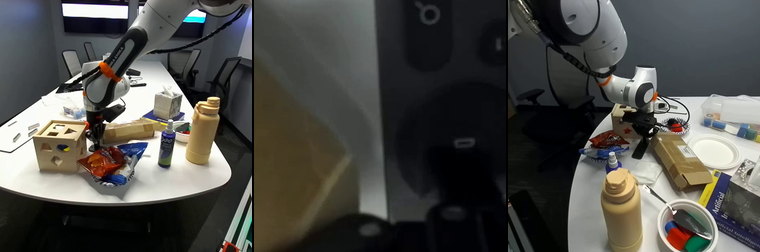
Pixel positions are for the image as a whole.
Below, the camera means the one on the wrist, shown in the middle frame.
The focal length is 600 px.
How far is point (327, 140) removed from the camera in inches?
5.05

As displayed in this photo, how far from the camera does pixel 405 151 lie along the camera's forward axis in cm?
17.5

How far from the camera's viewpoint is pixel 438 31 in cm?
16.2

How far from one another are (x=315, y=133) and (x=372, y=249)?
0.028 metres

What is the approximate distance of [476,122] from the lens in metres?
0.172

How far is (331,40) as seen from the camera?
166mm

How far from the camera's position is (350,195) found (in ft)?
0.428

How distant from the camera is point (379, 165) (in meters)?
0.180

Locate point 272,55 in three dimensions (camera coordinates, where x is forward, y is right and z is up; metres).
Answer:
(0.167, -0.031, 0.020)

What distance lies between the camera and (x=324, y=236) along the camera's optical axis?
0.383 feet

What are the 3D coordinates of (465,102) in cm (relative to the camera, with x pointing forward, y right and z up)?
(17.0, 2.4, 0.7)

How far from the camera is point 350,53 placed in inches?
6.61

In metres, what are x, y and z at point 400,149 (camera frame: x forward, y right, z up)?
(0.175, 0.006, -0.007)
